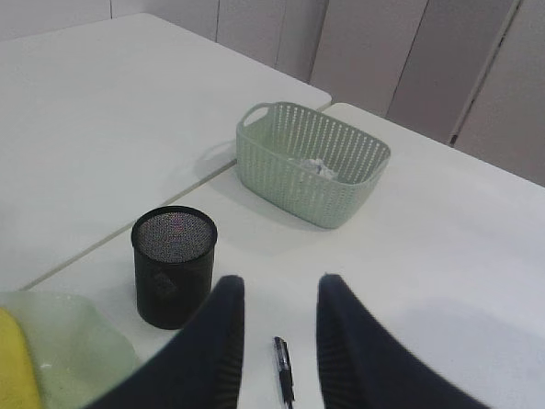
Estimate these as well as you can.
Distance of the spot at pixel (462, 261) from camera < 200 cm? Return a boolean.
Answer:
true
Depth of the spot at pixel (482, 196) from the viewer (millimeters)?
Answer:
I'd estimate 770 mm.
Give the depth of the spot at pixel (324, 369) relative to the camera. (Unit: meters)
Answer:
Roughly 0.107 m from the viewpoint.
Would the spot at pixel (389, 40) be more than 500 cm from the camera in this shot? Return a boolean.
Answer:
false
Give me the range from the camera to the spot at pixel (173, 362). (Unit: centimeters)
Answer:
Somewhere near 7.9 cm.
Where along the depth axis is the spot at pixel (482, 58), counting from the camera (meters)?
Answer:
Roughly 1.853 m.
